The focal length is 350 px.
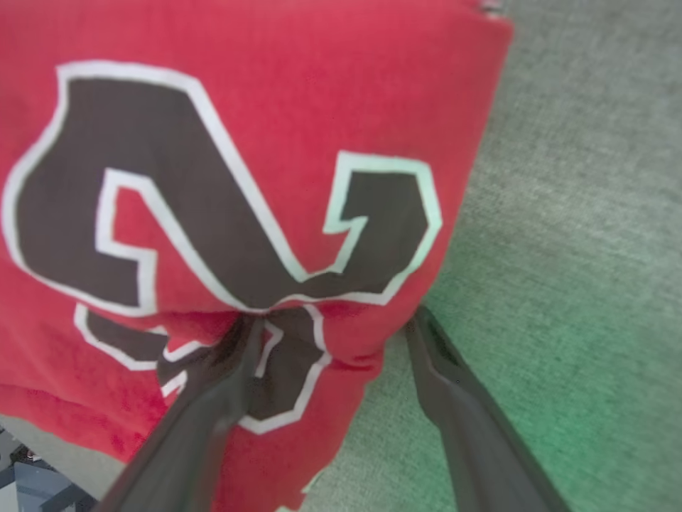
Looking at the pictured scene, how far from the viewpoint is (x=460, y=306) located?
8.0 centimetres

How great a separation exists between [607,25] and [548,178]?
0.030 meters

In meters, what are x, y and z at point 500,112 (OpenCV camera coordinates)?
(0.032, -0.029, 0.073)

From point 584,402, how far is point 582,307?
0.069 ft

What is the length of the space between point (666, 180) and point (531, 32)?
39 millimetres

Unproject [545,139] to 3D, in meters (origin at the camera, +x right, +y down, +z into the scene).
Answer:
(0.041, -0.023, 0.071)

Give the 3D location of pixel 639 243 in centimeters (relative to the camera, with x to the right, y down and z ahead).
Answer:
(5.9, -0.2, 7.0)

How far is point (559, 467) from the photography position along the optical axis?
80mm

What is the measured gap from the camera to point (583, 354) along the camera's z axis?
7.5 cm

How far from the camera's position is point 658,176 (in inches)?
2.68

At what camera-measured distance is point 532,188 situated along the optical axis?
73 mm

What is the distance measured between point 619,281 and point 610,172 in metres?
0.022

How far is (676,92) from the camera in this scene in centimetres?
6.6

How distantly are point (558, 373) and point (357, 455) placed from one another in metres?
0.056

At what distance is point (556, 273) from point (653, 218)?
0.020 m

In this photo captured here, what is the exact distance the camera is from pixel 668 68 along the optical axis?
0.215 feet

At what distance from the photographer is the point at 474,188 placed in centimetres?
7.6

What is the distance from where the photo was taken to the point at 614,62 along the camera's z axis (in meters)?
0.067
